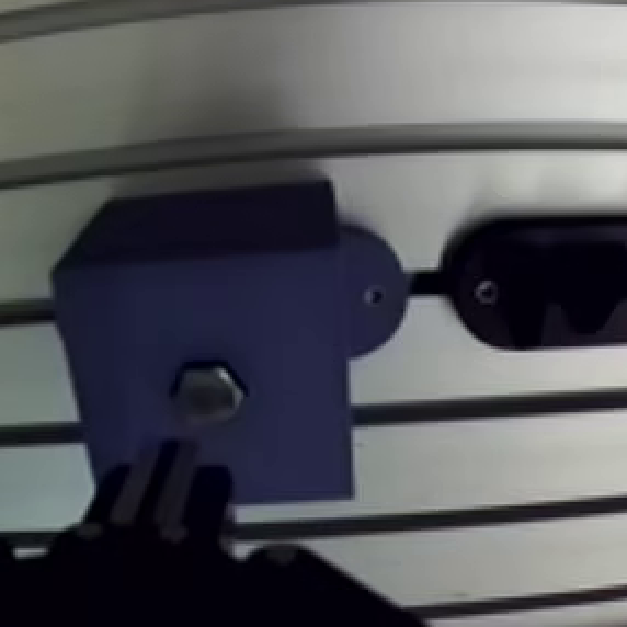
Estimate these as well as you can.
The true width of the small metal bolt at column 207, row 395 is 2.0 cm.
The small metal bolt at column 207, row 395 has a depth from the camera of 21.9 cm.
